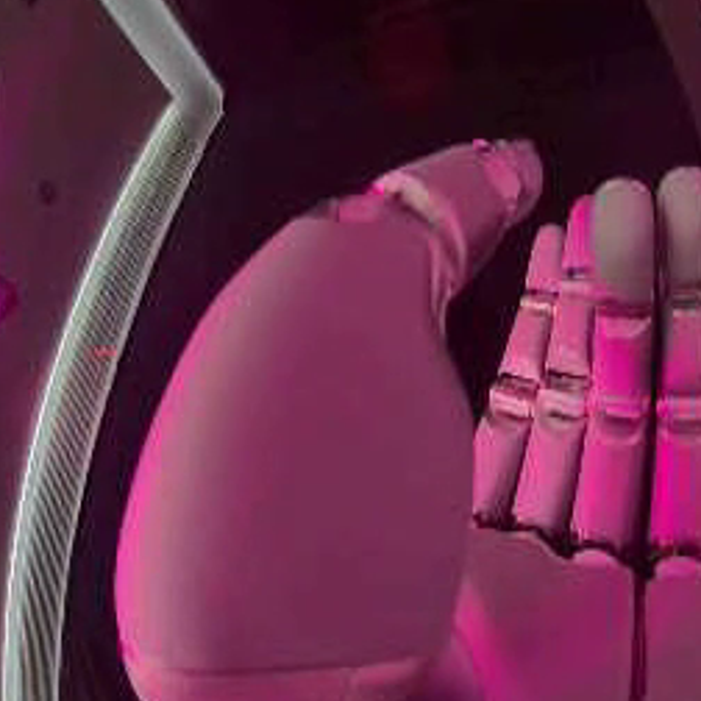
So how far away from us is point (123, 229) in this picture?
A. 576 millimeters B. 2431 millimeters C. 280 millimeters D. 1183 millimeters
D

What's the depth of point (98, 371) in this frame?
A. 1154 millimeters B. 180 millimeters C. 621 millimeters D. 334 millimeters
A

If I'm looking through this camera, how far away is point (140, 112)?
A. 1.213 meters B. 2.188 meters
A

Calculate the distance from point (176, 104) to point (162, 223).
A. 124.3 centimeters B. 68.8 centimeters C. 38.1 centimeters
C

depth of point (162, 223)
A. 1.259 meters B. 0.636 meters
A

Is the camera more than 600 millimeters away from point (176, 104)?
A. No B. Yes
B

